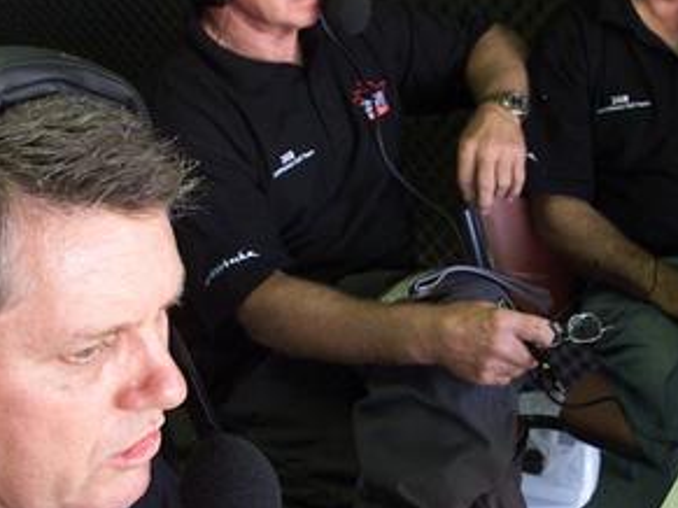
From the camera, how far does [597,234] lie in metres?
2.17

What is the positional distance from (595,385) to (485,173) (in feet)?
1.47

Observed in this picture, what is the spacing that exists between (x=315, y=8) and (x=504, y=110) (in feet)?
1.31

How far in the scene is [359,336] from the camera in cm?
181

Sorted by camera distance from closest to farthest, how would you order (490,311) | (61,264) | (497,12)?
1. (61,264)
2. (490,311)
3. (497,12)

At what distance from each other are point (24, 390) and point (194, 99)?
1147 mm

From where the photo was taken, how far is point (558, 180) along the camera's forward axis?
2.21 m

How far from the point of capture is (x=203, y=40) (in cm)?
209

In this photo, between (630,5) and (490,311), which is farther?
(630,5)

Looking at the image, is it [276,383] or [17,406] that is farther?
[276,383]

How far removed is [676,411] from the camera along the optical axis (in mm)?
1914

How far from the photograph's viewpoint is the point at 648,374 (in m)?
1.98

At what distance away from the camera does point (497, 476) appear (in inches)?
68.2

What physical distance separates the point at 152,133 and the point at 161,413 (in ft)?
0.87

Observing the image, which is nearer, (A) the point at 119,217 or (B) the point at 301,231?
(A) the point at 119,217

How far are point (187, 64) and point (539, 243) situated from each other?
0.74m

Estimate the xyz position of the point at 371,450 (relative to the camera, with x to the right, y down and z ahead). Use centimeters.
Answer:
(5, 30, 175)

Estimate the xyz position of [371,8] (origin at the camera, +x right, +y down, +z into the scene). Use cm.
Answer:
(6, -48, 222)

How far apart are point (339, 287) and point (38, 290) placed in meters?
1.19

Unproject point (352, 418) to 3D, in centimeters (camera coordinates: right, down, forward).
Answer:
(2, 27, 188)

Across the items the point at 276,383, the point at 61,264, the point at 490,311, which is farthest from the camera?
the point at 276,383

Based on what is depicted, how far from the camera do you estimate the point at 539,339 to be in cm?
166

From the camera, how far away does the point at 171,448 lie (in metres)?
1.90
